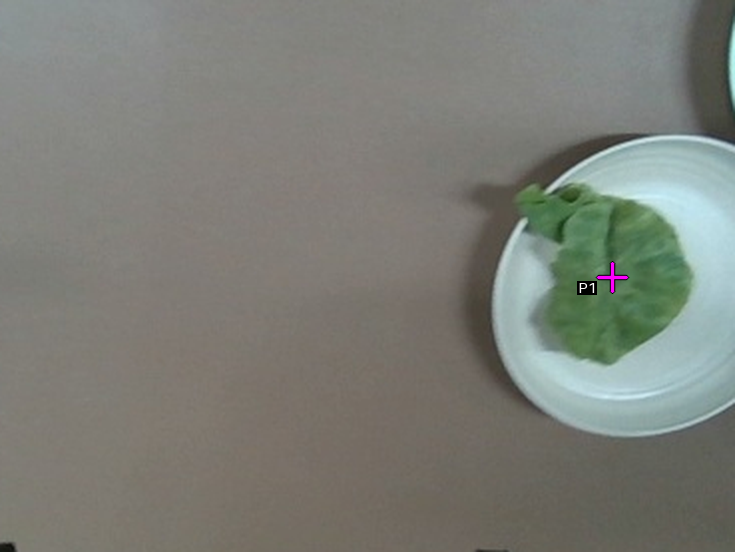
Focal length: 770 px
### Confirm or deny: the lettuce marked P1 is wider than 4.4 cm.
Yep

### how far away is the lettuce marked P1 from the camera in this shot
About 48.9 cm

